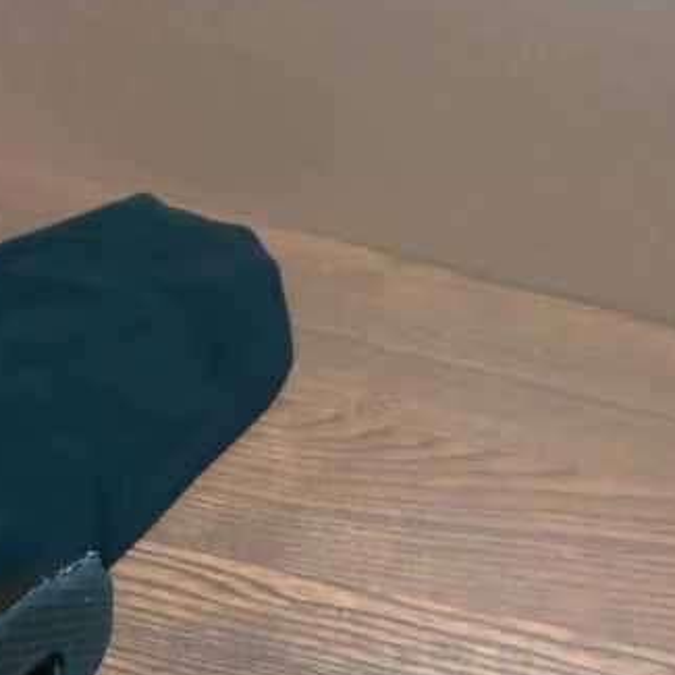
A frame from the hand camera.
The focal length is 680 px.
Question: Exercise: find the lateral displacement from the fingertips to the black garment at x=7, y=406.
Answer: For the fingers to line up with the black garment at x=7, y=406, the hand should shift 20.6 cm to the left.

Question: Distance from the jaw tips to the black garment at x=7, y=406 along the approach axis?
Answer: Along the tool axis, the black garment at x=7, y=406 sits beyond the tool tip by 20.6 cm.

